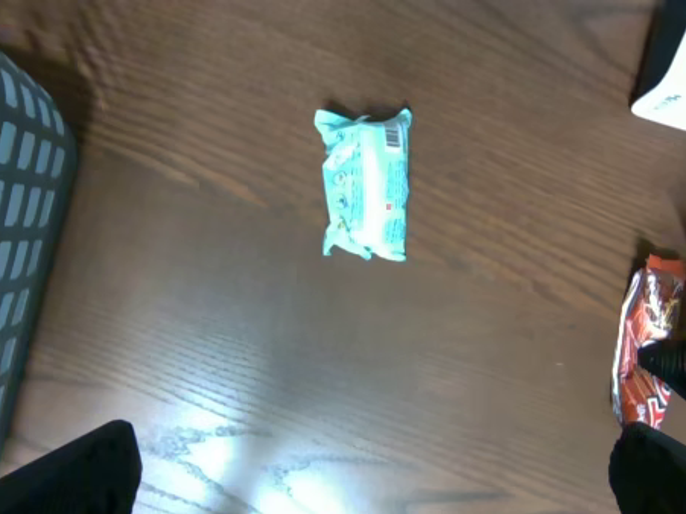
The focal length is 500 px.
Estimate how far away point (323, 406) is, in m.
0.43
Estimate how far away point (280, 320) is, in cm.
42.3
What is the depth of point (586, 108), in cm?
44.2
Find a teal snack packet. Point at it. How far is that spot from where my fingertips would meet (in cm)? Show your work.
Where the fingertips would meet: pixel (365, 447), depth: about 9.5 cm
Teal snack packet: pixel (367, 145), depth: about 38.4 cm
Ahead = object depth - fingertip depth = 38.4 - 9.5 = 28.9 cm
Right of the fingertips: about -0.2 cm
Down from the fingertips: about -13.3 cm
Distance = sqrt(ahead^2 + right^2 + down^2) = sqrt(28.9^2 + (-0.2)^2 + (-13.3)^2) = 31.8 cm
